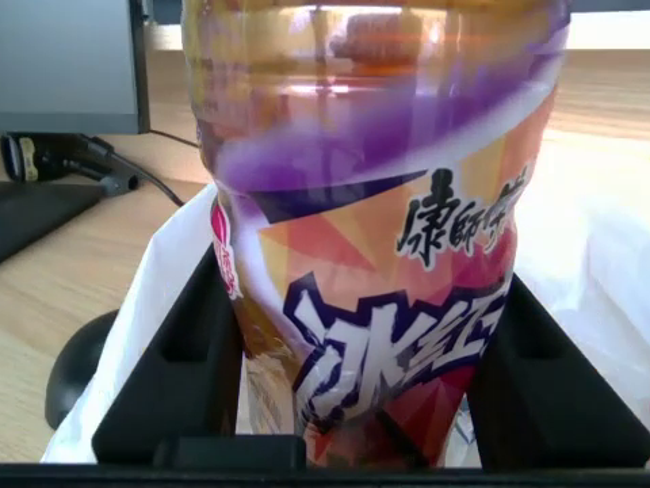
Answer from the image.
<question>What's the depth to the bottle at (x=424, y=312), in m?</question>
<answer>Maybe 0.069 metres.</answer>
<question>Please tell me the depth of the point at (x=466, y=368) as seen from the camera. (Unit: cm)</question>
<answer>It's roughly 8.4 centimetres from the lens.</answer>
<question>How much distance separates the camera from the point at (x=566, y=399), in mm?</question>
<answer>Roughly 72 millimetres from the viewpoint.</answer>
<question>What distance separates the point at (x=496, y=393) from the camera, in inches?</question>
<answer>3.2 inches.</answer>
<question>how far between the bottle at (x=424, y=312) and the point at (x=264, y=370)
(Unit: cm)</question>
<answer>Looks like 3.7 centimetres.</answer>
